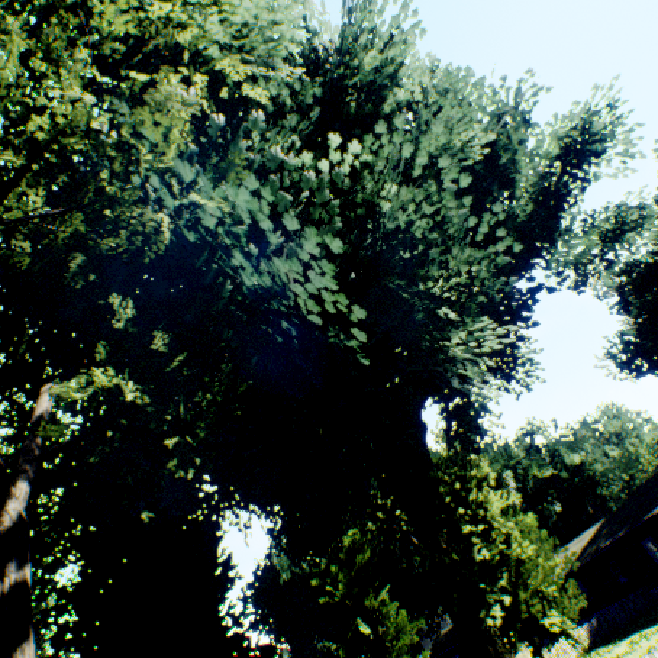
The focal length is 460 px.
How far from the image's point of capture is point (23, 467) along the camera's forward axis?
8268 millimetres

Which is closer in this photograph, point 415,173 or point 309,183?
point 309,183

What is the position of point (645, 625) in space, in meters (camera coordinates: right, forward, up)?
(19.32, 29.13, -17.85)

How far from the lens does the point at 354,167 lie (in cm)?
1700

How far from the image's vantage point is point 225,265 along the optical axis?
11575mm

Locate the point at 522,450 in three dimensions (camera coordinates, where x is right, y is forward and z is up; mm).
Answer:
(24844, 59850, -15186)

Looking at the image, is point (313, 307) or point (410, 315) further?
point (410, 315)

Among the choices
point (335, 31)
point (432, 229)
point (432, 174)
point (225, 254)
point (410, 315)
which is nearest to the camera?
point (225, 254)

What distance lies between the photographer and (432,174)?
22.3m

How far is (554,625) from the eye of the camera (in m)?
13.4

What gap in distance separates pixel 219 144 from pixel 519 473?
56213 millimetres

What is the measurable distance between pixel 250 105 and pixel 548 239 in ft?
70.1

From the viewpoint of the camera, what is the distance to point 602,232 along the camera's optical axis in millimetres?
27646

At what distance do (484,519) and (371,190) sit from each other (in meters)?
11.6

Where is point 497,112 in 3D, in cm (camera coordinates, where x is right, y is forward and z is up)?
(1083, 2807, 1390)

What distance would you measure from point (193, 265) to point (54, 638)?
13864mm

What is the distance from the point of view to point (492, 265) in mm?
16369

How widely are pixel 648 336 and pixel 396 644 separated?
111 feet

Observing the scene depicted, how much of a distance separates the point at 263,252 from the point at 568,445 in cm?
5682

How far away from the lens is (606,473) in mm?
58561

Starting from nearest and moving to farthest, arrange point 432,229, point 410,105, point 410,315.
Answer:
point 432,229, point 410,315, point 410,105

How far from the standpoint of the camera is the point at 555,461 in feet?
207

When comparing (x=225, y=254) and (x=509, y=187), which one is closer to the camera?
(x=225, y=254)
